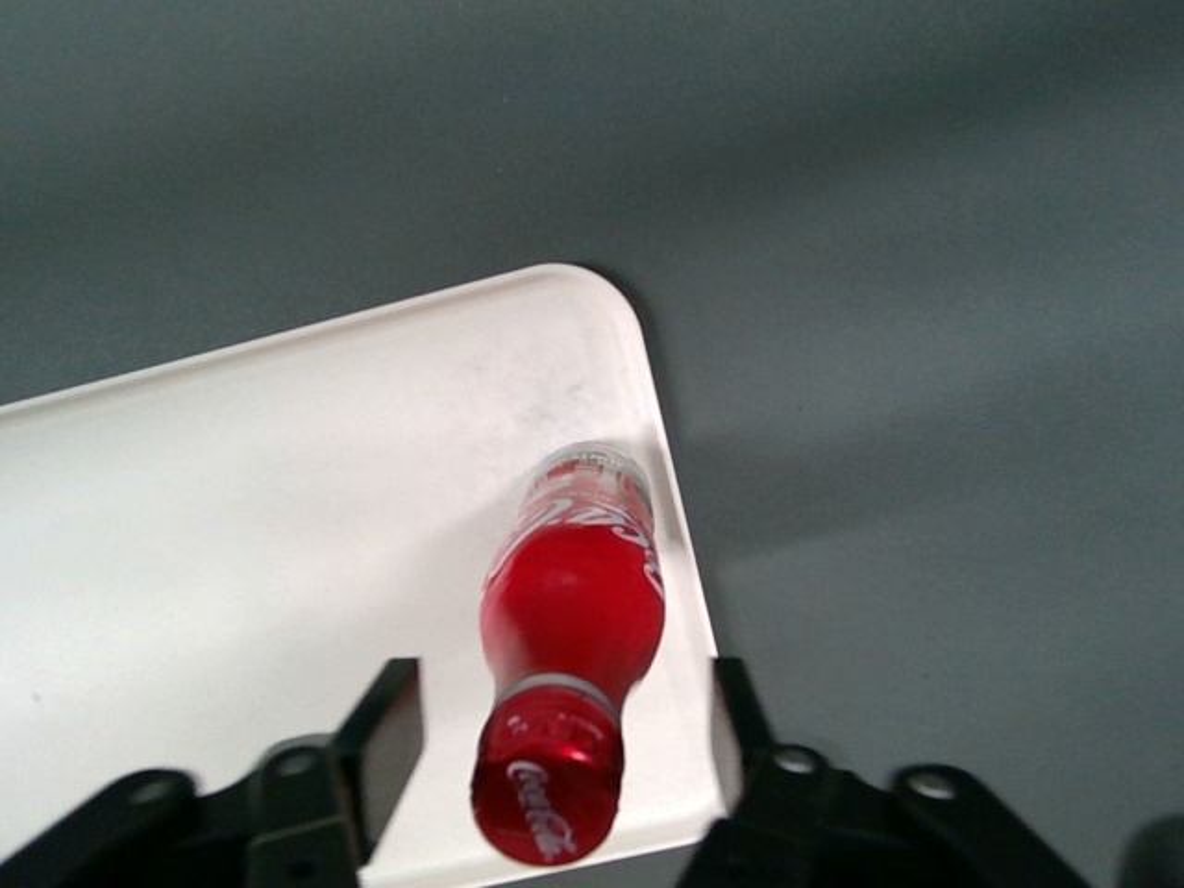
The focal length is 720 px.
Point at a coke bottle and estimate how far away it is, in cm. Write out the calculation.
Location: (570, 613)
Opposite edges: (481, 640), (646, 673)
Apparent size = √((646 - 481)² + (673 - 640)²) = 168 px
Physical size ≈ 4.4 cm
Distance from the camera = focal length · physical size / apparent size = 720 · 4.4 / 168 = 18.9 cm
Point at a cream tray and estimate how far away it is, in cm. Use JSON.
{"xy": [280, 520], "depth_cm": 30.0}
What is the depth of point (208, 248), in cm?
27.8
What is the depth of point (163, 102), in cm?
26.7
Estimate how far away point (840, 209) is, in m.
0.28
